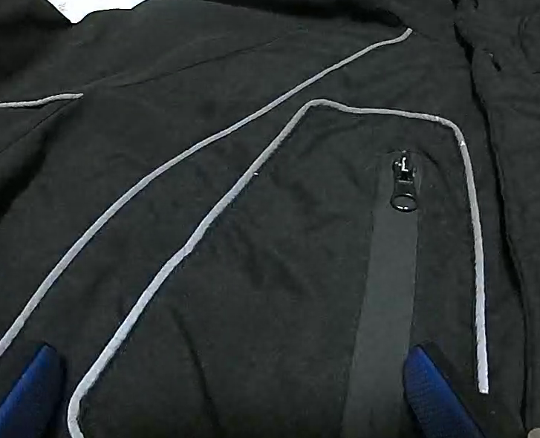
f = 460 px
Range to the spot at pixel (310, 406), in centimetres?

10.7 cm

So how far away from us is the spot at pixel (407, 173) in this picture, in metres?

0.168 m

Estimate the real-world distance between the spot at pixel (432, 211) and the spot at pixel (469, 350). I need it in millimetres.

55 mm

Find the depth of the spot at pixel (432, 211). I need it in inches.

6.1 in

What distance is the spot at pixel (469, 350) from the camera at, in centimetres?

11.6 cm

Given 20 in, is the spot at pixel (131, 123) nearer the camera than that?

Yes

